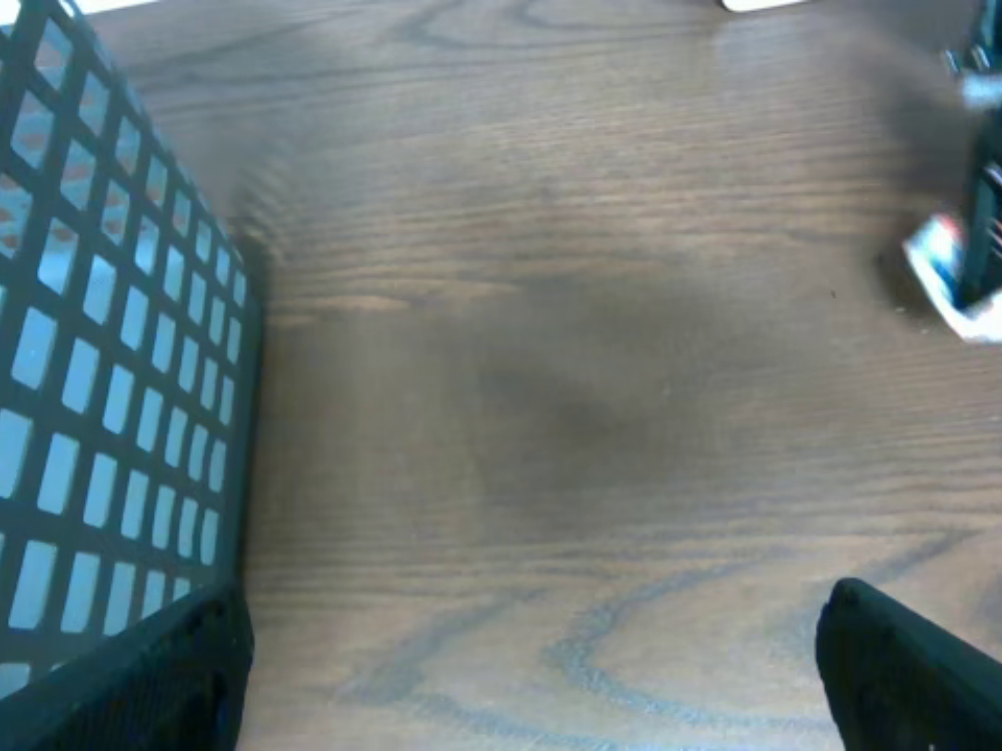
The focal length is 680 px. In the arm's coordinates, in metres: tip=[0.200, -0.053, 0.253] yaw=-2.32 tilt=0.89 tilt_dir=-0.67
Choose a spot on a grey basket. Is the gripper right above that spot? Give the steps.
Grey basket: pixel (61, 301)
Where the gripper would land: (584, 666)
Gap right in the picture ≈ -0.176 m
Gap up in the picture ≈ 0.113 m
Picture right, in the arm's axes = (cos(yaw), sin(yaw)) = (cos(-2.32), sin(-2.32)) = (-0.681, -0.732)
Picture up, in the arm's axes = (-sin(yaw), cos(yaw)) = (0.732, -0.681)
Move = gap right · picture right + gap up · picture up = -0.176 · (-0.681, -0.732) + 0.113 · (0.732, -0.681) = (0.203, 0.052) m
New position = tip + move = (0.200, -0.053) + (0.203, 0.052) = (0.403, -0.001) m
Distance to move = √(0.203² + 0.052²) = 0.210 m
Lined up (within 0.02 m)? 0.210 ≥ 0.02, so no
